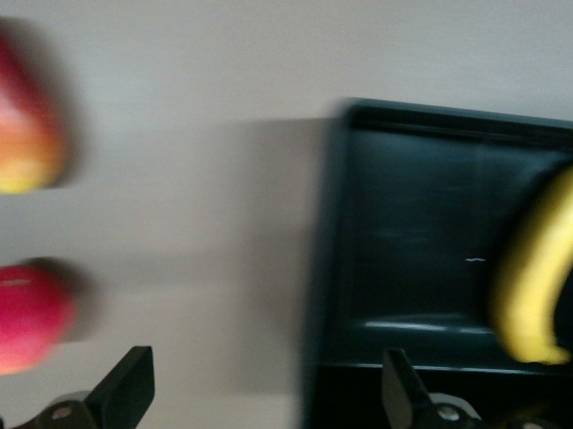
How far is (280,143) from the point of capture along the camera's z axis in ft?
1.022

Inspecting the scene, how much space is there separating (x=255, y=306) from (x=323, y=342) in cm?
7.2

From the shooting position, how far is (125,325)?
34.2 centimetres

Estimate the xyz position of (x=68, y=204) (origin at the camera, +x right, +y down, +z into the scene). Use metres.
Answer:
(-0.176, -0.008, 0.315)

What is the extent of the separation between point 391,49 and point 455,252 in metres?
0.180

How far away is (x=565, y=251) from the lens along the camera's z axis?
1.000 feet

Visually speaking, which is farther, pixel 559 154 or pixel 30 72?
pixel 559 154

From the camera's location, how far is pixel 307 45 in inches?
11.62

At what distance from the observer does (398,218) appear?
33.0 cm

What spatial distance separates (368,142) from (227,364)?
0.769 ft

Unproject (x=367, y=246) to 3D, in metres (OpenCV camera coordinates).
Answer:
(0.070, 0.027, 0.335)

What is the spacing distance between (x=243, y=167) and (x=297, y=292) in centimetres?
11.8

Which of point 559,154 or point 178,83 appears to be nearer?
point 178,83

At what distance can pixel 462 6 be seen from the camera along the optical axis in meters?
0.294

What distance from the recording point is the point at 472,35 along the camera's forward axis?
299mm

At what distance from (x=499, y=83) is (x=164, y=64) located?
263 mm

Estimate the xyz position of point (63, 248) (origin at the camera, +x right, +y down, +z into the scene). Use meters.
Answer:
(-0.185, 0.028, 0.323)

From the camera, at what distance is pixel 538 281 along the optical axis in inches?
12.27

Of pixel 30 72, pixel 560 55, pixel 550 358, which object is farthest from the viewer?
pixel 550 358

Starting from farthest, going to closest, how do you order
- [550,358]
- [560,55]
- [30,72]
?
[550,358], [560,55], [30,72]

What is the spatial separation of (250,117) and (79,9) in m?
0.142

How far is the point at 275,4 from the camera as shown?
28.7 cm
